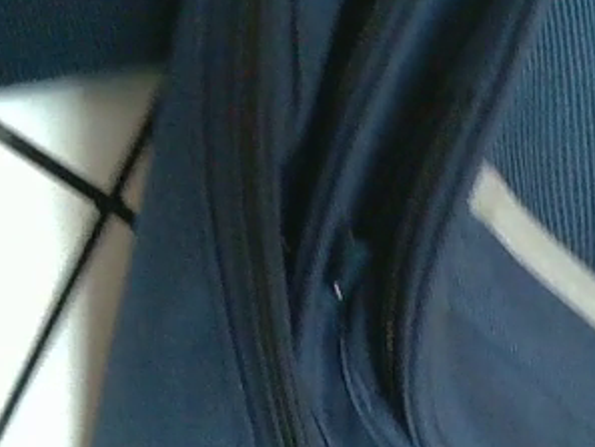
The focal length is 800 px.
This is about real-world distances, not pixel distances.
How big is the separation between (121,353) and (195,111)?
1.94 inches

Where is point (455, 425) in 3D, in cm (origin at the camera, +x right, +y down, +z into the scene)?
(3.3, 4.2, 16.0)

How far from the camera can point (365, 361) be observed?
0.158 metres

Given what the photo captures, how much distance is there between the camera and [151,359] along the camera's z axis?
0.150m

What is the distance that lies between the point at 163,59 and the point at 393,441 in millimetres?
97

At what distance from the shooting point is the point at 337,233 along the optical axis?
156 millimetres

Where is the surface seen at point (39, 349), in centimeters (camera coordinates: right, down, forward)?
(-5.3, 2.6, 16.6)

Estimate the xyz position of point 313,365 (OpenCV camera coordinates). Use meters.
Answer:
(0.003, 0.028, 0.155)

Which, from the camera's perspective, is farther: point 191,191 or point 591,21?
point 591,21

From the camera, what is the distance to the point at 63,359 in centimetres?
16.9

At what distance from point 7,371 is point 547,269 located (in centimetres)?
11.7

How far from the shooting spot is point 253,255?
13.7 centimetres

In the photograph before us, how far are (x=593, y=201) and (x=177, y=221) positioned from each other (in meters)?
0.098

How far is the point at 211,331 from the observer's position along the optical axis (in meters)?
0.141

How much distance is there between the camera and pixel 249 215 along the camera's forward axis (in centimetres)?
13.9

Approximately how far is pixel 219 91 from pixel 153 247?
3.1cm

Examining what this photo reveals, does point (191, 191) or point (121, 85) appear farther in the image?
point (121, 85)

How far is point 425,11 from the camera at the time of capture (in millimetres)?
163

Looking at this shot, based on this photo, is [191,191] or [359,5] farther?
[359,5]

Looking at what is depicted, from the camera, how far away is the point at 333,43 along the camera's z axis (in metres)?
0.171
